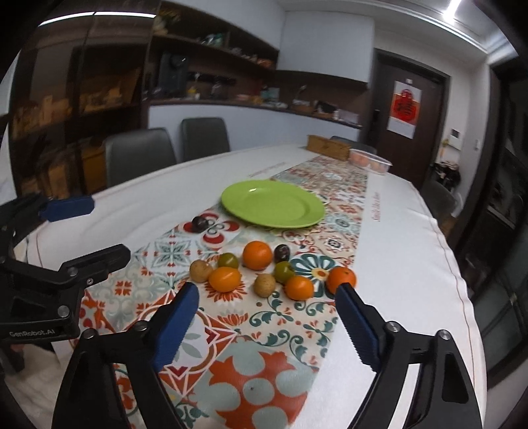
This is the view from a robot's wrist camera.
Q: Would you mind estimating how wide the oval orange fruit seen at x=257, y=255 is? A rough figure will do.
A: 4 cm
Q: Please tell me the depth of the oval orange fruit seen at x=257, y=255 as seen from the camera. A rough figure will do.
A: 26 cm
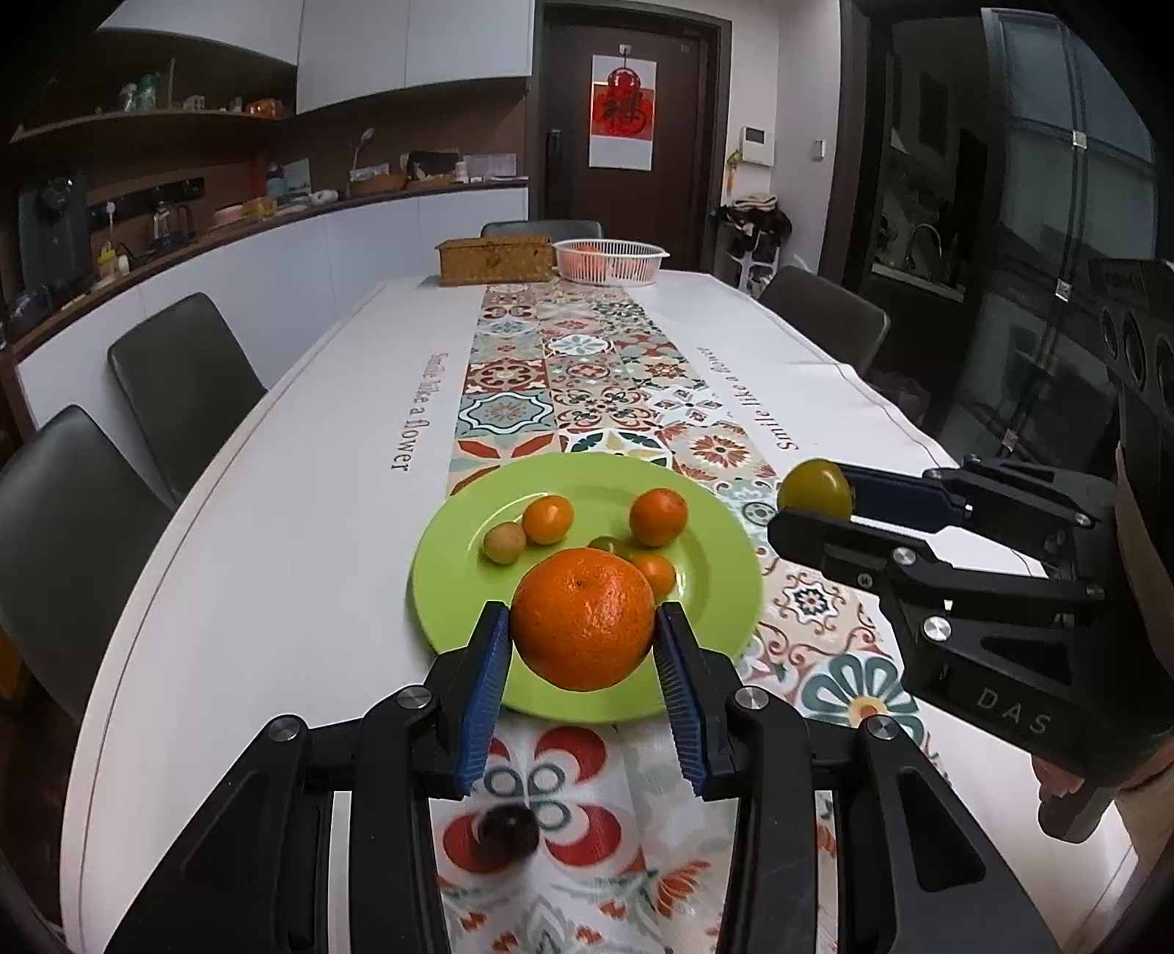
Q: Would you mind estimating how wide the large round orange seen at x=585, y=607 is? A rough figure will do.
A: 4 cm
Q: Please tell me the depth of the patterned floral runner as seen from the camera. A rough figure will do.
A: 54 cm
